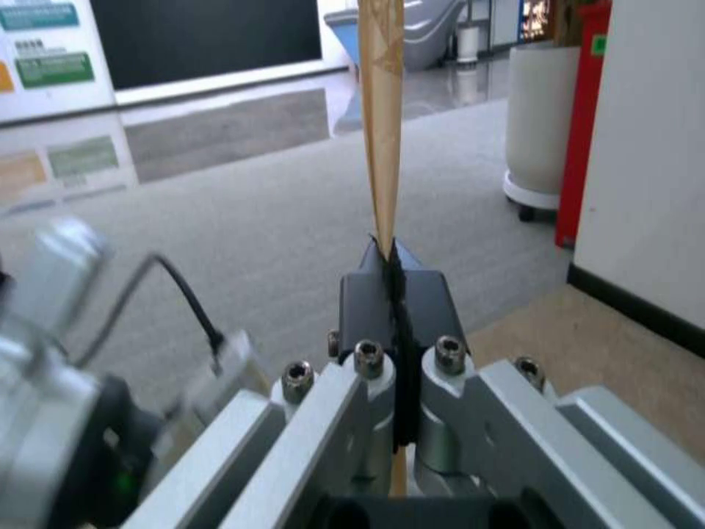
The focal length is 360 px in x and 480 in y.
### The surface at (634, 263) — depth? Tell me briefly.
I'd estimate 87.9 centimeters.

### Estimate the distance from the camera to the surface at (203, 216). Tell me briefly.
172.3 centimeters.

### What is the distance between the camera and the surface at (327, 199)? Tell me briefly.
It's about 172.4 centimeters away.

### Next: the surface at (670, 186) or the surface at (574, 67), which is closer to the camera? Tell me briefly.
It looks like the surface at (670, 186) is nearer.

### Tell me: the surface at (189, 332) or the surface at (452, 161), which is nearer the camera? Tell me briefly.
The surface at (189, 332) is nearer.

